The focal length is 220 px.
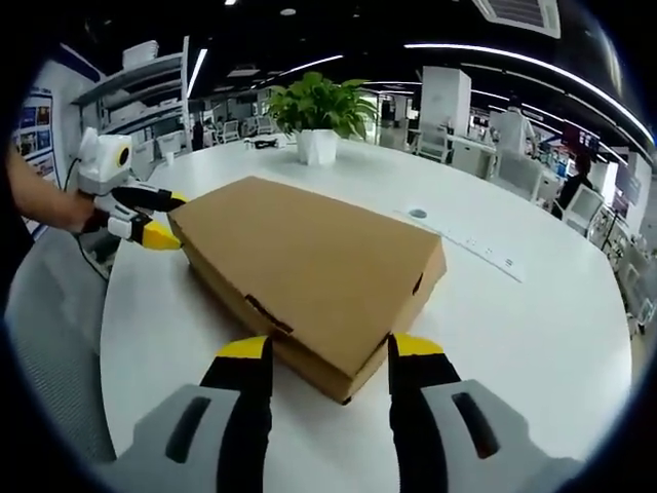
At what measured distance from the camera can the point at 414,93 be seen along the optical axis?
15.007 ft

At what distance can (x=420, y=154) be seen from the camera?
2.900 m

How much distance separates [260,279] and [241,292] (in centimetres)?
1.5

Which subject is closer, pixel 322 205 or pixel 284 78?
pixel 322 205

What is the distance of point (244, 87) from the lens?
17.173ft

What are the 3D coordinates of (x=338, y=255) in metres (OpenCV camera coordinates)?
(0.006, 0.009, 0.154)

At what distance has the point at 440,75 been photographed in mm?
3506

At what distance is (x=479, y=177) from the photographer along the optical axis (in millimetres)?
2435

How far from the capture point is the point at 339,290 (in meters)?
0.129

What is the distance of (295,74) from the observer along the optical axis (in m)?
5.224

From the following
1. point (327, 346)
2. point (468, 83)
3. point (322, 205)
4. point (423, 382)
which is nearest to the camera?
point (423, 382)

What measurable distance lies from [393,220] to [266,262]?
11.6 centimetres

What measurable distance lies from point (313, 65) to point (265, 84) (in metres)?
1.790

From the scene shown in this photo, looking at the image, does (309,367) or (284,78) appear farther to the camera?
(284,78)

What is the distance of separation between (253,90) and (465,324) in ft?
25.418

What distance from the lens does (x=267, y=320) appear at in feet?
0.380

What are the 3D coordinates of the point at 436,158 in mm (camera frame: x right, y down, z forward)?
(1531, -1210, 2664)

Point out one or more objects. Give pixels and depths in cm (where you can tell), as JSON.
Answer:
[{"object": "small round port", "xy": [417, 214], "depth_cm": 42.2}, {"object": "white round bench", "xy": [534, 329]}]
